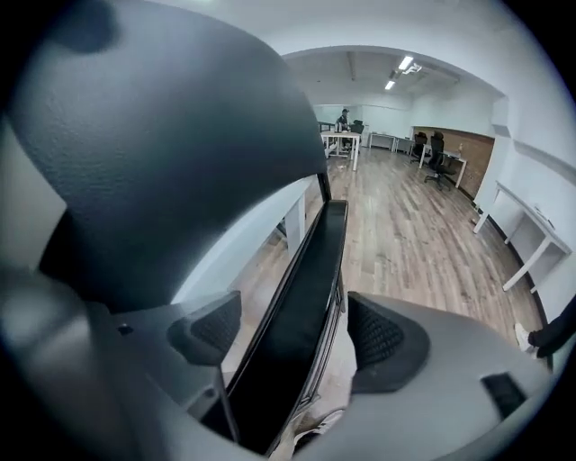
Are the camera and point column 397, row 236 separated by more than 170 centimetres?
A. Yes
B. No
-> B. No
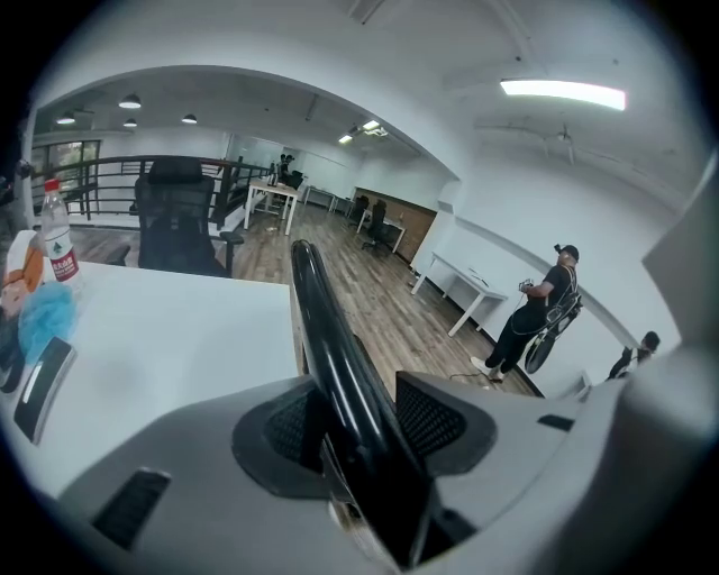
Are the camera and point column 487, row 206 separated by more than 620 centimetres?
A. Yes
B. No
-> B. No
